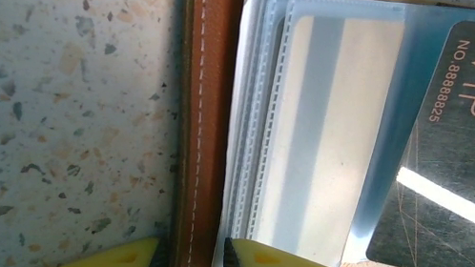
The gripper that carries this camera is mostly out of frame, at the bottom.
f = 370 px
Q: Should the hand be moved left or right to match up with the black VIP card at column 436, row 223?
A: Right
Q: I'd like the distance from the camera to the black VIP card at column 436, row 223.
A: ~4.8 inches
